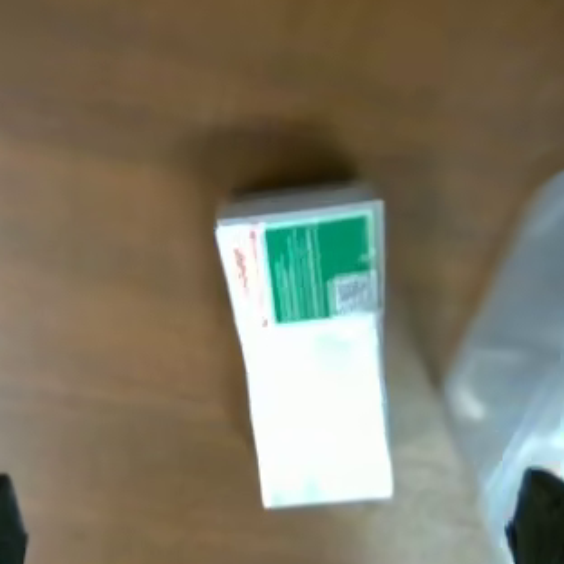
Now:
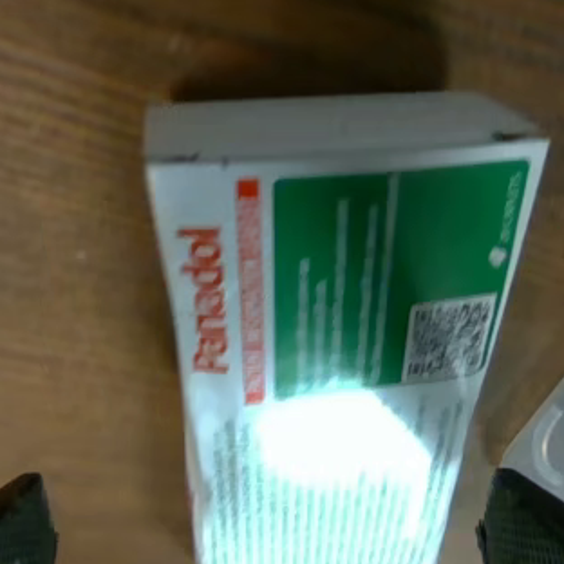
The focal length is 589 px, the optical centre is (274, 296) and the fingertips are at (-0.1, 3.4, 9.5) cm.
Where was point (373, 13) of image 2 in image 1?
[318, 150]
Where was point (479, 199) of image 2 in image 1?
[349, 233]
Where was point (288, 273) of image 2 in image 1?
[271, 268]
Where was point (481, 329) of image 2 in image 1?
[365, 291]
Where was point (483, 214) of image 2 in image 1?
[352, 239]
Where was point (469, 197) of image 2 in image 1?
[344, 233]
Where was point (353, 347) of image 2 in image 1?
[304, 300]
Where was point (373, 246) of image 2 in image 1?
[304, 255]
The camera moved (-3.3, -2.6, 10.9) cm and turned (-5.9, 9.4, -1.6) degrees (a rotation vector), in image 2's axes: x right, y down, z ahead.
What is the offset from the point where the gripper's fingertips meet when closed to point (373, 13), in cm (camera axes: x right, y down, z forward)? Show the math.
Match in image 1: (318, 150)
Lens distortion: small
Without the rotation = (318, 150) rotated by (5.9, -9.4, 1.6) degrees = (226, 83)
Shift in x = 226 − 373 = -147 px
Pixels from centre = 226 − 274 = -48 px
Depth = (focal length × move right − pixels from centre × move ahead) ÷ shift = (589 × (-3.3) − (-48) × 10.9) ÷ (-147) = (-1943.7 − (-523.2)) ÷ (-147) = -1420.5 ÷ (-147) = 9.7 cm
Right of the camera = (x − centre x) × depth ÷ focal length = (373 − 274) × 9.7 ÷ 589 = 1.6 cm
Down from the camera = (y − centre y) × depth ÷ focal length = (13 − 296) × 9.7 ÷ 589 = -4.7 cm
From the fingertips = (right, down, depth) − fingertips = (1.6, -4.7, 9.7) − (-0.1, 3.4, 9.5) = (1.7, -8.1, 0.2) cm
If I closed now, would that point be between the fingertips? no
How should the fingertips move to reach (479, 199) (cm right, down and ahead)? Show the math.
Match in image 1: (349, 233)
Lens distortion: small
Without the rotation = (349, 233) rotated by (5.9, -9.4, 1.6) degrees = (255, 172)
Shift in x = 255 − 479 = -224 px
Pixels from centre = 255 − 274 = -19 px
Depth = (focal length × move right − pixels from centre × move ahead) ÷ shift = (589 × (-3.3) − (-19) × 10.9) ÷ (-224) = (-1943.7 − (-207.1)) ÷ (-224) = -1736.6 ÷ (-224) = 7.8 cm
Right of the camera = (x − centre x) × depth ÷ focal length = (479 − 274) × 7.8 ÷ 589 = 2.7 cm
Down from the camera = (y − centre y) × depth ÷ focal length = (199 − 296) × 7.8 ÷ 589 = -1.3 cm
From the fingertips = (right, down, depth) − fingertips = (2.7, -1.3, 7.8) − (-0.1, 3.4, 9.5) = (2.8, -4.7, -1.7) cm
If I closed now, would that point be between the fingertips? no
